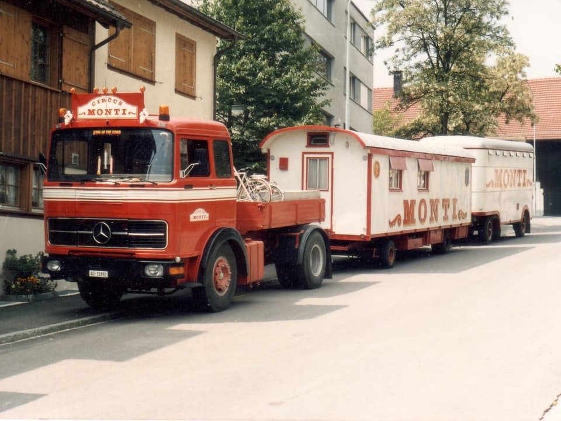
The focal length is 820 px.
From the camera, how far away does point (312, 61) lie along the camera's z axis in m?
27.5

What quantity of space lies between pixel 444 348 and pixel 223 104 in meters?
18.2

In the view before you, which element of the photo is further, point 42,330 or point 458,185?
point 458,185

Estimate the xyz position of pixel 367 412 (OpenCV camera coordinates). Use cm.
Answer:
(65, 151, 611)

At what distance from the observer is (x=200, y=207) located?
11.1 m

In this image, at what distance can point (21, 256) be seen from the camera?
42.5ft

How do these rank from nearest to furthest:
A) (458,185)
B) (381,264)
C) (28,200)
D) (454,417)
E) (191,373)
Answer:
1. (454,417)
2. (191,373)
3. (28,200)
4. (381,264)
5. (458,185)

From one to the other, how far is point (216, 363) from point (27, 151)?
23.9 feet

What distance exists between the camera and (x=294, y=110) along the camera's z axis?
25562 mm

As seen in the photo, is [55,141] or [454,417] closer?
[454,417]

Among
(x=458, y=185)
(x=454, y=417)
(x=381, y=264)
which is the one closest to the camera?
(x=454, y=417)

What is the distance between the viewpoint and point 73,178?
10891 millimetres

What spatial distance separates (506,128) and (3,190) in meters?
43.8

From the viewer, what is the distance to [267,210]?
13.0 meters

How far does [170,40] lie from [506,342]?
13002 millimetres

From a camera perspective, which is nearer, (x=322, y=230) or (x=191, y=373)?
(x=191, y=373)

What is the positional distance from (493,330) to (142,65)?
11.3 metres

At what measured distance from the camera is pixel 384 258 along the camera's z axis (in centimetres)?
1838

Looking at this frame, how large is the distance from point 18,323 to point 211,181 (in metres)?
3.18

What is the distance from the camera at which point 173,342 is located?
9.25 meters

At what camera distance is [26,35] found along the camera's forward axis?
14.0 meters

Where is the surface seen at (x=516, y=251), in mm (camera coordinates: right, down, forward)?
(6590, 1151, 22859)

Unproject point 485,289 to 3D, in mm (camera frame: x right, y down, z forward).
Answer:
(3524, 1362, 14070)
